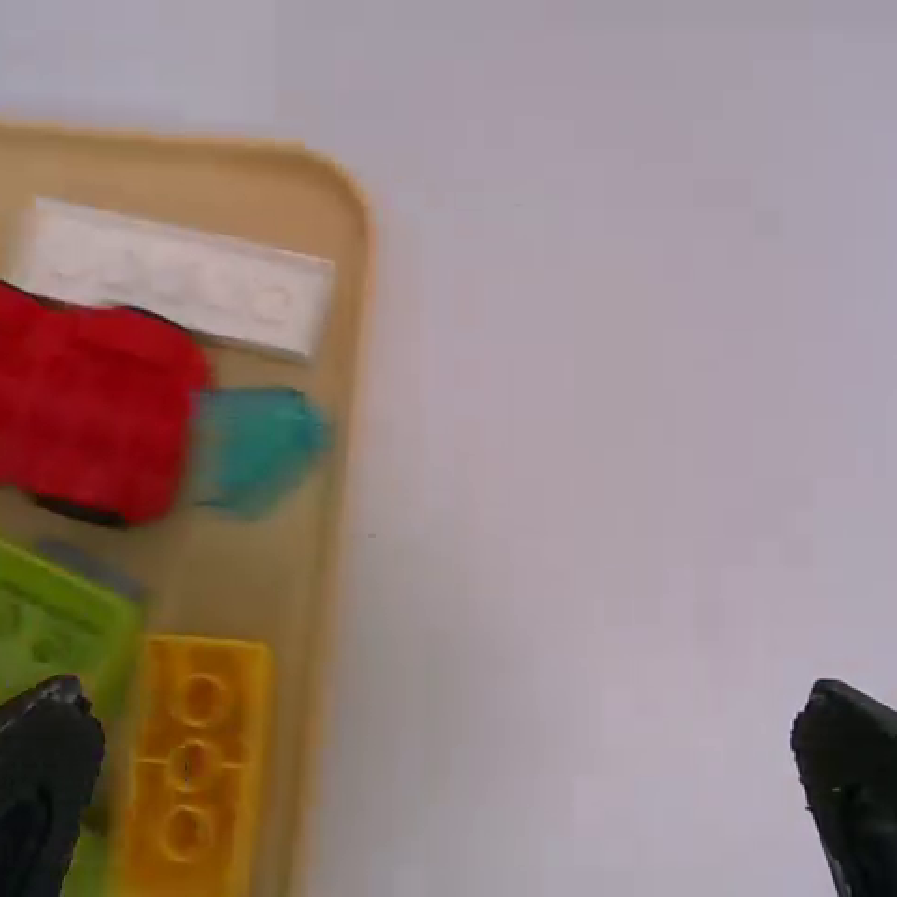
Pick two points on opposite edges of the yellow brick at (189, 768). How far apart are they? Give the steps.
Actual span ~ 3.4 cm
Opposite edges: (132, 761), (261, 778)
Span in the image = sqrt((261 - 132)**2 + (778 - 761)**2) = 130 px
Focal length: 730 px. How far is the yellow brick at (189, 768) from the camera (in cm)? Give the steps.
Distance = focal length * actual span / span in the image = 730 * 3.4 / 130 = 19.1 cm
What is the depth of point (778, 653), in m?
0.221
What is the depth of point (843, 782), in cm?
8.4
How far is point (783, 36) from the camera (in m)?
0.266
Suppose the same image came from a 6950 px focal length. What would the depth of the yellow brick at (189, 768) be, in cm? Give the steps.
Distance = focal length * actual span / span in the image = 6950 * 3.4 / 130 = 181.8 cm
